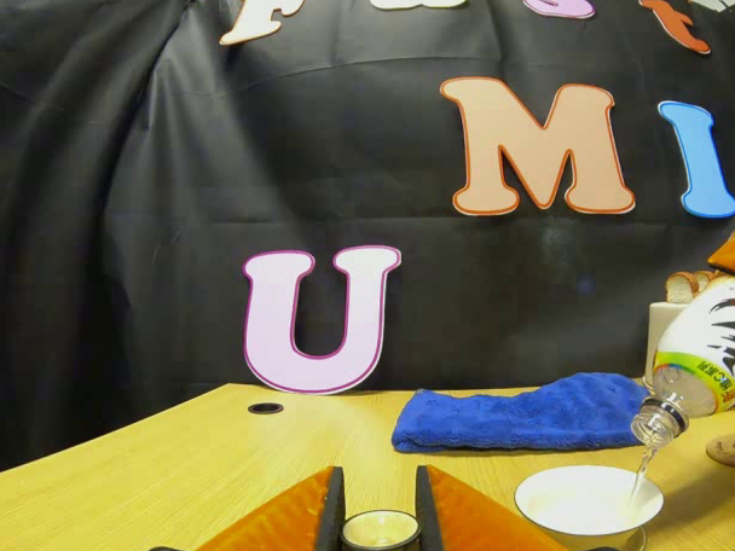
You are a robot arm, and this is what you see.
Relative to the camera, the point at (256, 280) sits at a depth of 698mm.
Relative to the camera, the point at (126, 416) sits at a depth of 584mm.
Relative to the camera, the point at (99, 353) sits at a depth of 563mm.
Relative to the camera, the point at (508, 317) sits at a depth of 656mm.
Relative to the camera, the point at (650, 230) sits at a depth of 615mm.
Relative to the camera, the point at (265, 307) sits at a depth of 686mm.
